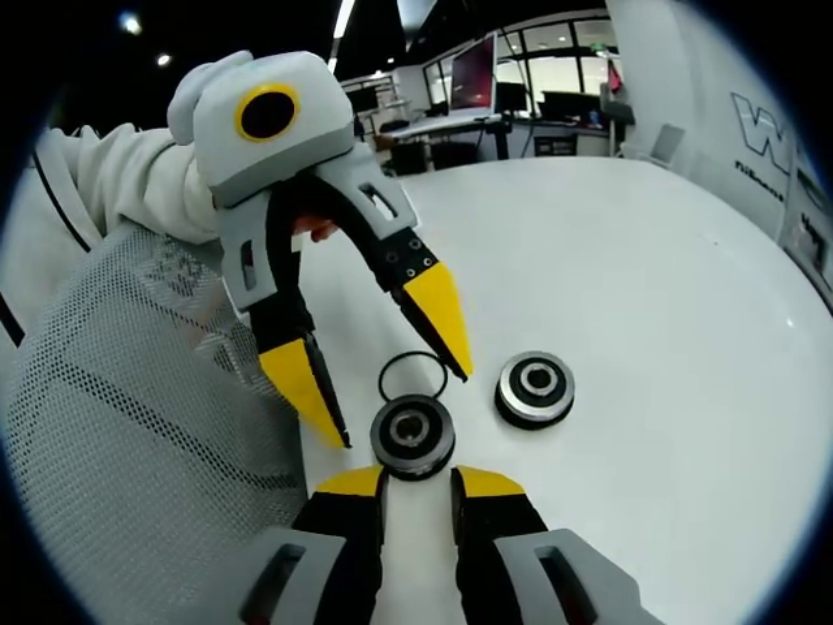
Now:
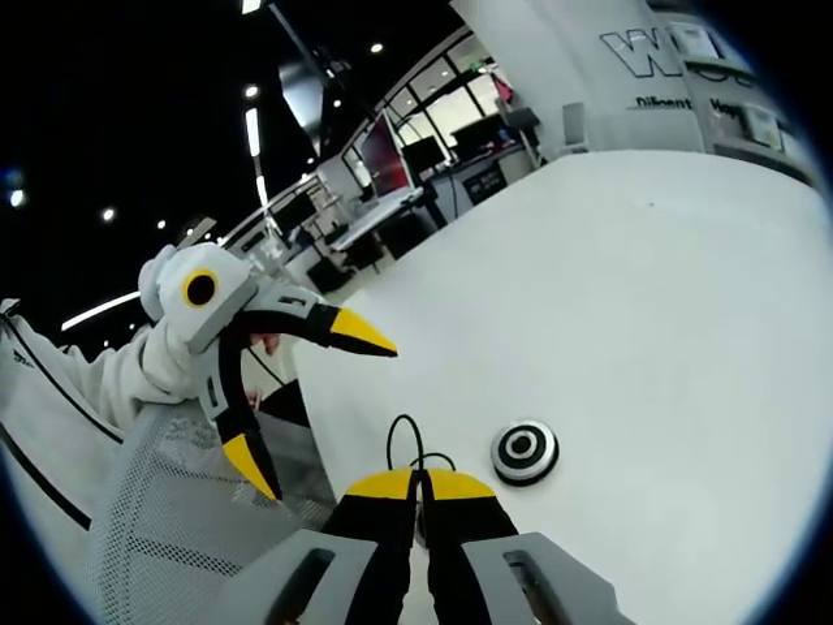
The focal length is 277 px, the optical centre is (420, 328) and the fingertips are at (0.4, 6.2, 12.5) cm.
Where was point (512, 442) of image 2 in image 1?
[529, 371]
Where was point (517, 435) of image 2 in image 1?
[536, 366]
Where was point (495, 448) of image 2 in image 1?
[507, 371]
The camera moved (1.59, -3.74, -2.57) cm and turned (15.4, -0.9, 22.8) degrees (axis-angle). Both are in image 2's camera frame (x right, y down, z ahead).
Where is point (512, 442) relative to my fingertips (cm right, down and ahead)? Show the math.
In image 1: (529, 371)
Lens distortion: small
Without the rotation = (529, 371) rotated by (-15.4, 0.9, -22.8) degrees = (564, 399)
Disparity in x = 564 − 512 = 52 px
Pixels from centre = 564 − 420 = 144 px
Depth = (focal length × move right − pixels from centre × move ahead) ÷ disparity = (277 × 1.59 − 144 × (-2.57)) ÷ 52 = (440.43 − (-370.08)) ÷ 52 = 810.51 ÷ 52 = 15.6 cm
Right of the camera ≈ 5.7 cm
Down from the camera ≈ 7.1 cm
Offset = (right, down, depth) − fingertips = (5.7, 7.1, 15.6) − (0.4, 6.2, 12.5) = (5.3, 0.9, 3.1) cm
Is that point where the fingertips would close? no
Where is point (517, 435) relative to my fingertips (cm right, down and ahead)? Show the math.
In image 1: (536, 366)
Lens distortion: small
Without the rotation = (536, 366) rotated by (-15.4, 0.9, -22.8) degrees = (568, 391)
Disparity in x = 568 − 517 = 51 px
Pixels from centre = 568 − 420 = 148 px
Depth = (focal length × move right − pixels from centre × move ahead) ÷ disparity = (277 × 1.59 − 148 × (-2.57)) ÷ 51 = (440.43 − (-380.36)) ÷ 51 = 820.79 ÷ 51 = 16.1 cm
Right of the camera ≈ 6.2 cm
Down from the camera ≈ 6.9 cm
Offset = (right, down, depth) − fingertips = (6.2, 6.9, 16.1) − (0.4, 6.2, 12.5) = (5.8, 0.7, 3.6) cm
Is that point where the fingertips would close? no
